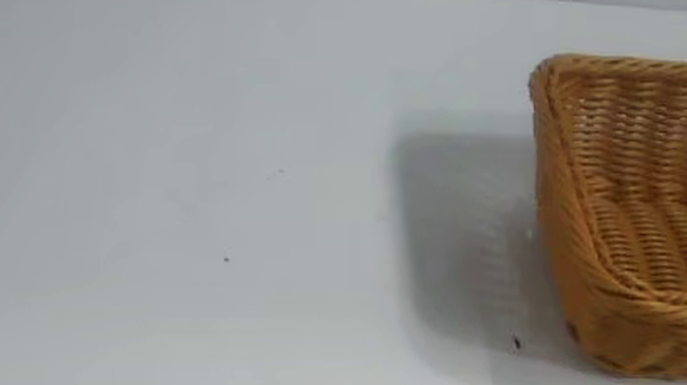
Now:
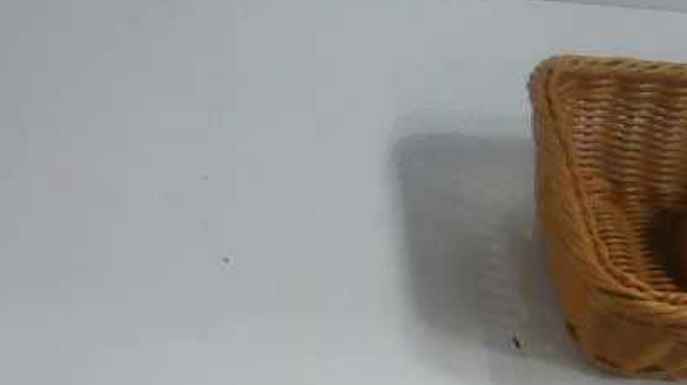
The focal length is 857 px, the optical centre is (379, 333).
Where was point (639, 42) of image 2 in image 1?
[640, 41]
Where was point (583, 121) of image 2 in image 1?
[584, 120]
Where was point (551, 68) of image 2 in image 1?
[552, 66]
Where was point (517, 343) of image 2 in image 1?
[518, 343]
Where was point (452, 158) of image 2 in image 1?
[452, 157]
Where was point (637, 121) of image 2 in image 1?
[638, 120]
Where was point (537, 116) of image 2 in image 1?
[539, 115]
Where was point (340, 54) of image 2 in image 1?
[341, 53]
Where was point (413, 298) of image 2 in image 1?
[413, 297]
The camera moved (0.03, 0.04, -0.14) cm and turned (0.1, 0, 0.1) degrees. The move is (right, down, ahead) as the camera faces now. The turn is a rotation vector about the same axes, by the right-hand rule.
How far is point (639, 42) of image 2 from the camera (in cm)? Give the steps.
In image 1: (640, 41)
Lens distortion: small
Without the rotation = (640, 41) rotated by (-0.1, 0, -0.1) degrees = (639, 42)
Disparity in x = 639 − 639 = 0 px, too small to triangulate
Depth by eye ≈ 68.2 cm
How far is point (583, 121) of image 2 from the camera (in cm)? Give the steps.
In image 1: (584, 120)
Lens distortion: small
Without the rotation = (584, 120) rotated by (-0.1, 0, -0.1) degrees = (584, 121)
Disparity in x = 584 − 583 = 1 px, too small to triangulate
Depth by eye ≈ 51.5 cm
